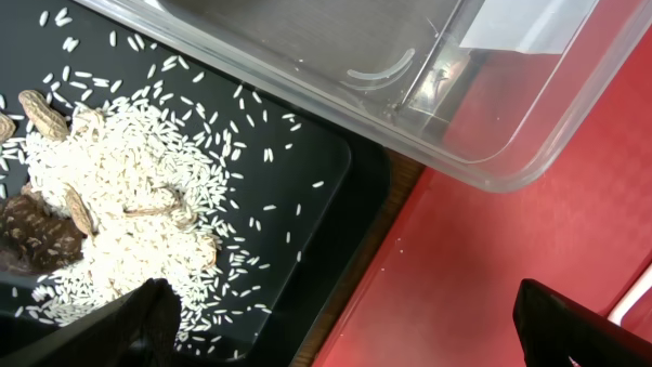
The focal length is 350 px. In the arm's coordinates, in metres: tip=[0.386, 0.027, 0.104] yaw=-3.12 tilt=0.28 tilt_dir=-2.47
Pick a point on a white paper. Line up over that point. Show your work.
White paper: pixel (535, 10)
Going straight down, the gripper lands at: (301, 177)
Offset right in the picture ~ 0.086 m
Offset up in the picture ~ 0.082 m
Picture right, in the arm's axes = (cos(yaw), sin(yaw)) = (cos(-3.12), sin(-3.12)) = (-1.000, -0.022)
Picture up, in the arm's axes = (-sin(yaw), cos(yaw)) = (0.022, -1.000)
Move = offset right * picture right + offset up * picture up = 0.086 * (-1.000, -0.022) + 0.082 * (0.022, -1.000) = (-0.084, -0.084) m
Target = tip + move = (0.386, 0.027) + (-0.084, -0.084) = (0.302, -0.057) m
Length of the move = sqrt((-0.084)**2 + (-0.084)**2) = 0.119 m
Lined up before the move (within 0.02 m)? 0.119 >= 0.02, so no
